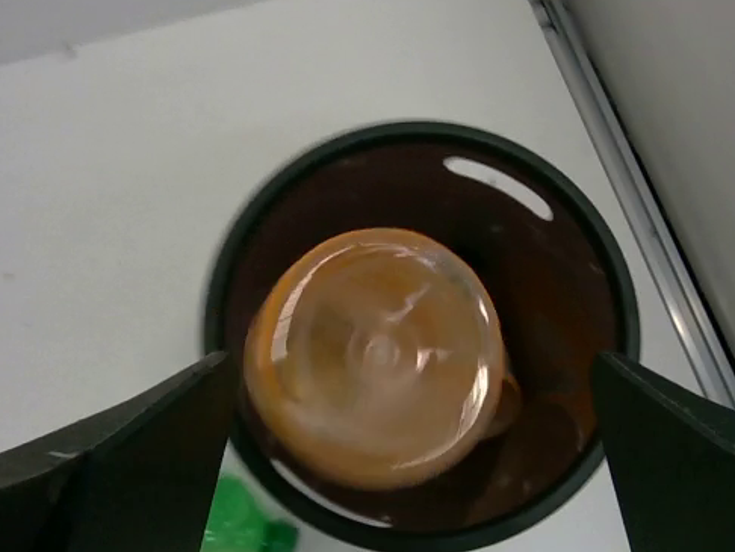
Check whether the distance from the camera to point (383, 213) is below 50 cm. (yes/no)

yes

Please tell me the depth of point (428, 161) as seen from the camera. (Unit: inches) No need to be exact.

12 in from the camera.

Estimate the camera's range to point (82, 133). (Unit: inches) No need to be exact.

The depth is 22 in.

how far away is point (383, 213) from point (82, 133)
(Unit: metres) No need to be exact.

Around 0.36 m.

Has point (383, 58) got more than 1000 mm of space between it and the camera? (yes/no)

no

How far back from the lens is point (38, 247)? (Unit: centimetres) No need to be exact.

53 cm.

